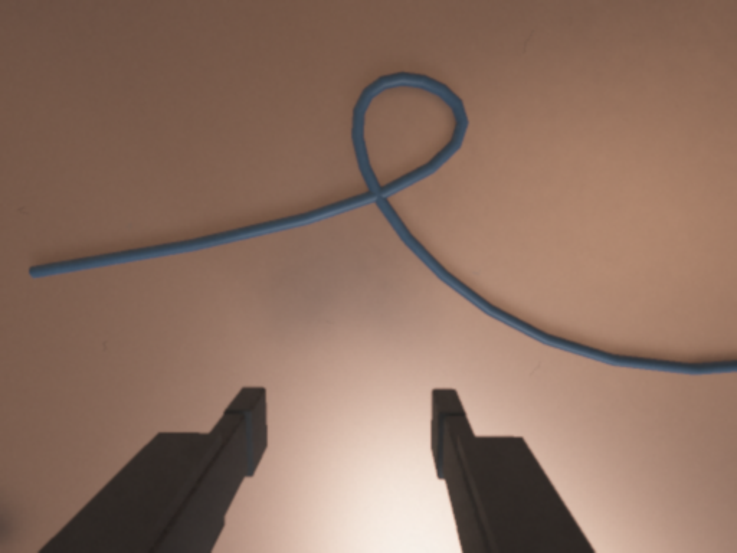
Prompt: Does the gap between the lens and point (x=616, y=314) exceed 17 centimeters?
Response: yes

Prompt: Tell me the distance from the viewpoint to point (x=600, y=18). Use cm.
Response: 20.6

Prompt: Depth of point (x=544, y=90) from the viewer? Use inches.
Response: 8.3

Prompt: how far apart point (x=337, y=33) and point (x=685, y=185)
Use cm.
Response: 17.8

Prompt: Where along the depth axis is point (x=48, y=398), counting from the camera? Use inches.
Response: 9.1

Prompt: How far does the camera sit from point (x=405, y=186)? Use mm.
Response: 212

